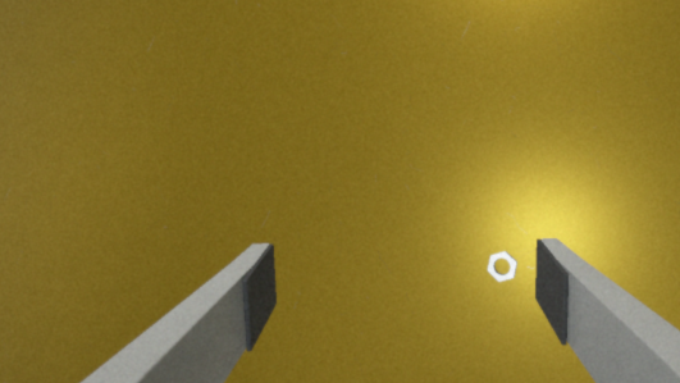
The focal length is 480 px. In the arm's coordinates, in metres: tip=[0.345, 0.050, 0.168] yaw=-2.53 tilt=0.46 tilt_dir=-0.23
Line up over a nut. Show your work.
Nut: pixel (493, 269)
Where the gripper would land: (481, 251)
Offset right in the picture ~ 0.009 m
Offset up in the picture ~ -0.011 m
Picture right, in the arm's axes = (cos(yaw), sin(yaw)) = (cos(-2.53), sin(-2.53)) = (-0.819, -0.574)
Picture up, in the arm's axes = (-sin(yaw), cos(yaw)) = (0.574, -0.819)
Move = offset right * picture right + offset up * picture up = 0.009 * (-0.819, -0.574) + (-0.011) * (0.574, -0.819) = (-0.014, 0.004) m
New position = tip + move = (0.345, 0.050) + (-0.014, 0.004) = (0.331, 0.054) m
Length of the move = sqrt((-0.014)**2 + 0.004**2) = 0.015 m
Lined up before the move (within 0.02 m)? 0.015 < 0.02, so yes
